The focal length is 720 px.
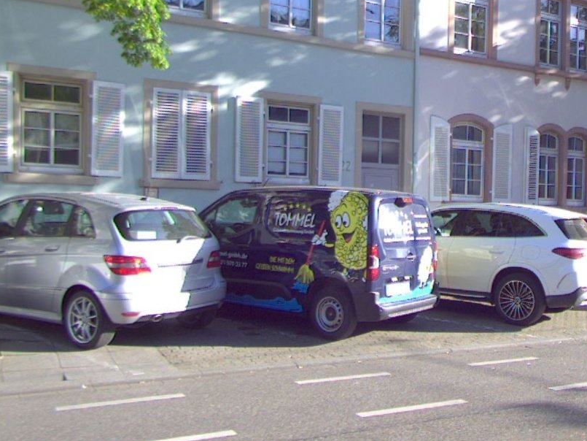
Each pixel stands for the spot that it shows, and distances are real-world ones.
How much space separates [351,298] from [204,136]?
252 inches

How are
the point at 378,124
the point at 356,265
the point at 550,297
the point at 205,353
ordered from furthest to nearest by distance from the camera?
the point at 378,124 > the point at 550,297 > the point at 356,265 > the point at 205,353

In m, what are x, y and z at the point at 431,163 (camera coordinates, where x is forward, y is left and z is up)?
(16.00, -3.12, 1.24)

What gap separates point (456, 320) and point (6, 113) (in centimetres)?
813

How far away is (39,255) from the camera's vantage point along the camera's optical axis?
8.51 m

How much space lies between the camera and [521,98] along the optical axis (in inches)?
669

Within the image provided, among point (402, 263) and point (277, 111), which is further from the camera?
point (277, 111)

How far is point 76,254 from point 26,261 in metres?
0.84

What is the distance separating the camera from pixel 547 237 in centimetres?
973

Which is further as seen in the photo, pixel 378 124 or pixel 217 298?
pixel 378 124

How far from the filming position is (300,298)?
9017 millimetres

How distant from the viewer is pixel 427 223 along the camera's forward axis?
9.59 m

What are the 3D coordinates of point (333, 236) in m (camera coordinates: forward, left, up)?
(8.73, -0.50, -0.19)

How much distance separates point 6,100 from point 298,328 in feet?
22.3

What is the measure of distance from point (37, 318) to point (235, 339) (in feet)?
7.10

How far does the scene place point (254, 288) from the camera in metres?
9.59

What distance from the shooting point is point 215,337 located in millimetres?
8645

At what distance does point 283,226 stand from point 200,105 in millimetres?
5436

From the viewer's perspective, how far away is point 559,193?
17594 mm

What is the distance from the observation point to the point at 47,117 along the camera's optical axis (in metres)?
13.2

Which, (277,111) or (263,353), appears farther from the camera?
(277,111)

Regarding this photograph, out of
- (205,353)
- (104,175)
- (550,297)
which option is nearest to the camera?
(205,353)

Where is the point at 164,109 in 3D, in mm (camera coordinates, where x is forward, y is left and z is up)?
(13750, 2305, 1949)
